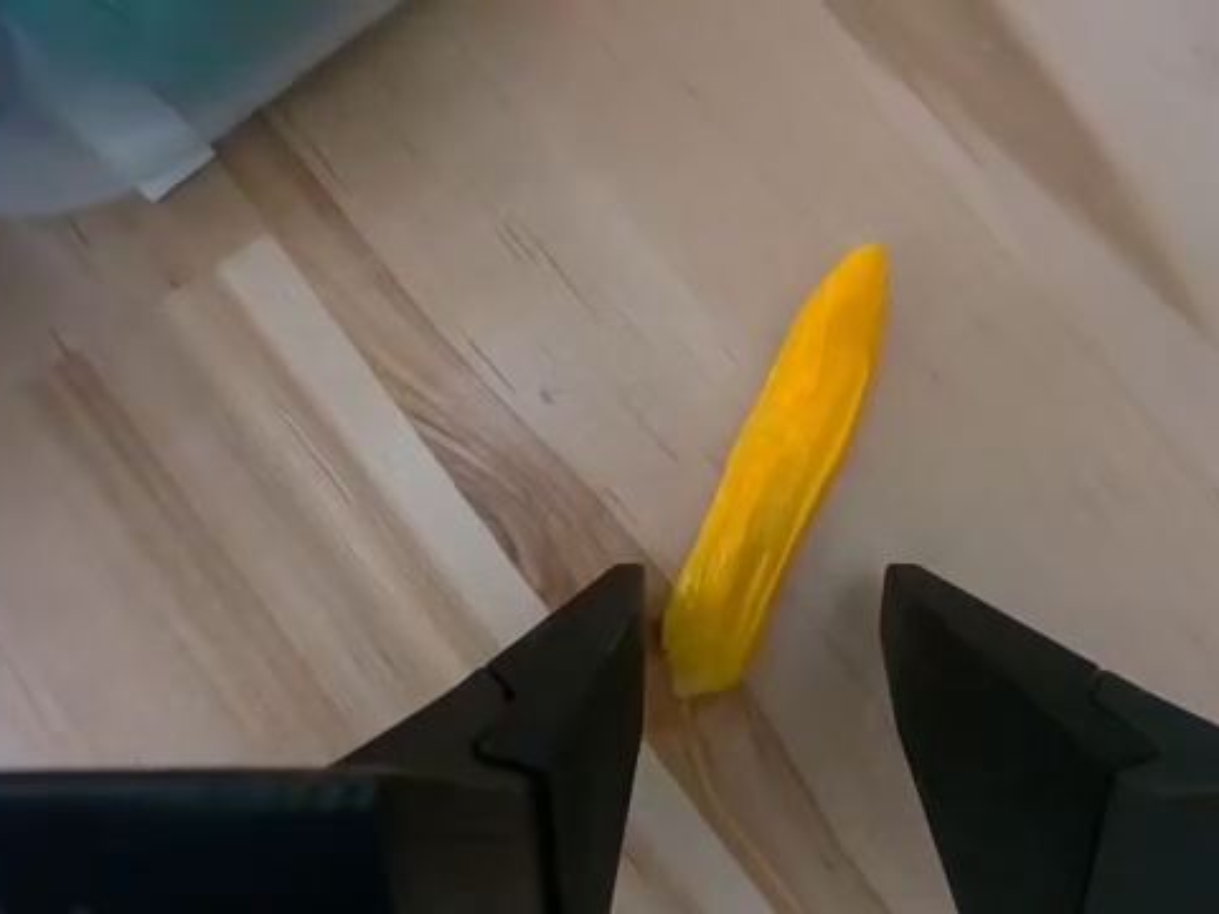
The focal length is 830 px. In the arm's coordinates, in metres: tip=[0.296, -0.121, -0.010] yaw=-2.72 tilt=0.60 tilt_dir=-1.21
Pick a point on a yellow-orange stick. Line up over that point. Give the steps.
Yellow-orange stick: at (808, 407)
Going straight down, the gripper lands at: (780, 607)
Gap right in the picture ≈ 0.003 m
Gap up in the picture ≈ 0.027 m
Picture right, in the arm's axes = (cos(yaw), sin(yaw)) = (cos(-2.72), sin(-2.72)) = (-0.912, -0.409)
Picture up, in the arm's axes = (-sin(yaw), cos(yaw)) = (0.409, -0.912)
Move = gap right × picture right + gap up × picture up = 0.003 × (-0.912, -0.409) + 0.027 × (0.409, -0.912) = (0.008, -0.026) m
Target = tip + move = (0.296, -0.121) + (0.008, -0.026) = (0.304, -0.147) m
Distance to move = √(0.008² + (-0.026)²) = 0.027 m
Lined up to begin with (within 0.02 m)? 0.027 ≥ 0.02, so no
